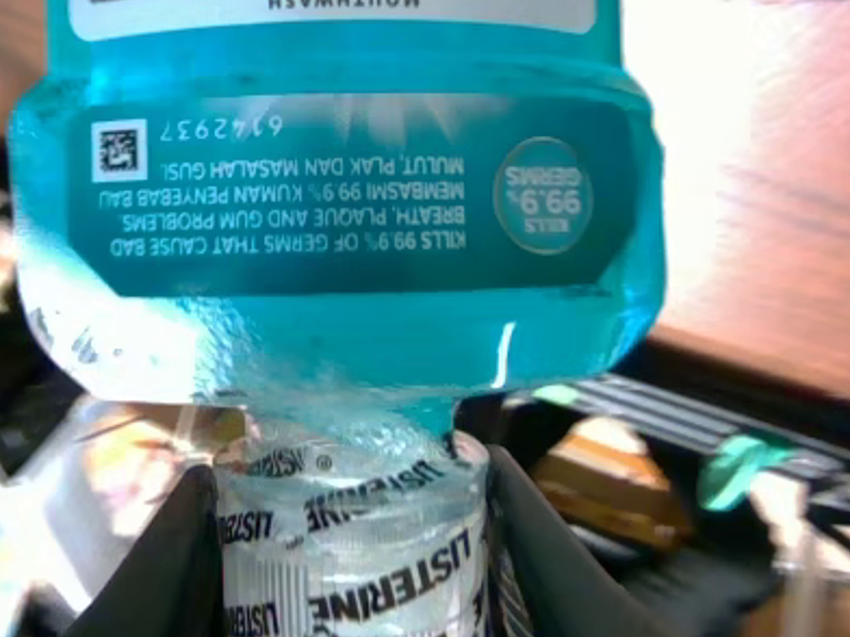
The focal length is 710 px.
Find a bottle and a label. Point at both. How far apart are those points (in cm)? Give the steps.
Bottle: at (337, 152), depth: about 6.7 cm
Label: at (298, 193), depth: about 6.8 cm
Offset in the image plane: about 0.5 cm
Depth offset = 6.8 - 6.7 = 0.1 cm
Straight-line distance = sqrt(offset in the image plane^2 + depth offset^2) = sqrt(0.5^2 + 0.1^2) = 0.5 cm
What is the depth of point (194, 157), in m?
0.069
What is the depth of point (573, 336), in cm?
7.4
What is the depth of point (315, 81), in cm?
6.7
